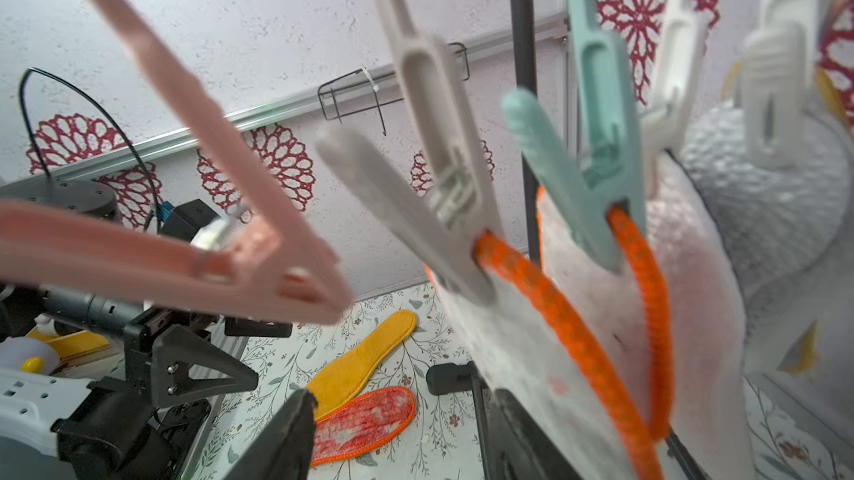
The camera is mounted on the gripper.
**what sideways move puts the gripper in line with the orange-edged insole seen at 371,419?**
To be in line with the orange-edged insole seen at 371,419, the fingertips should slide 0.042 meters left.

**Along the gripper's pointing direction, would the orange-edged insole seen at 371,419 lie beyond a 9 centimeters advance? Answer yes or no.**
yes

